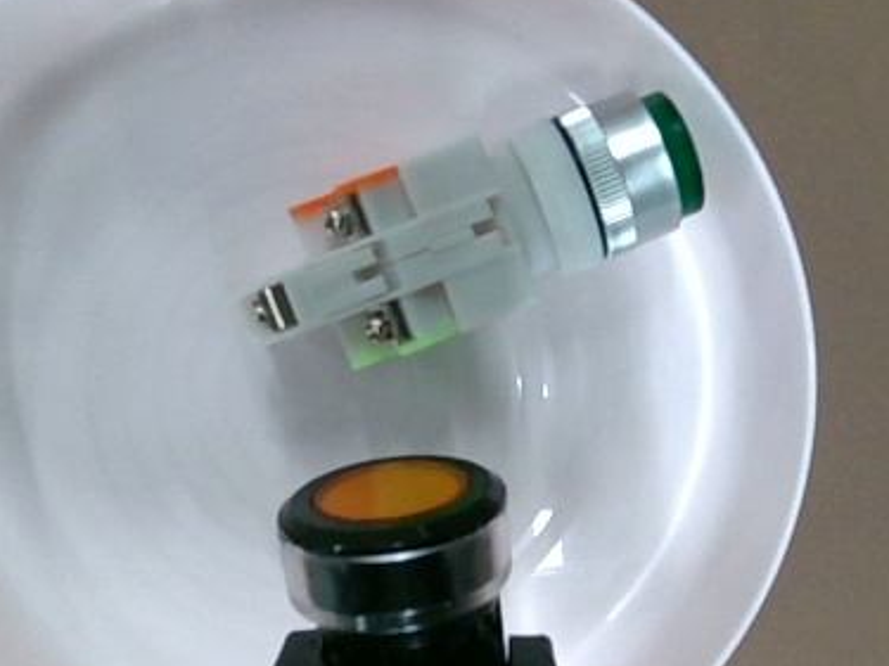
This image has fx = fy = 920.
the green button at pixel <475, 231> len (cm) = 8
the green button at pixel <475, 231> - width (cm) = 3
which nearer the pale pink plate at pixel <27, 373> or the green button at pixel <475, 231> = green button
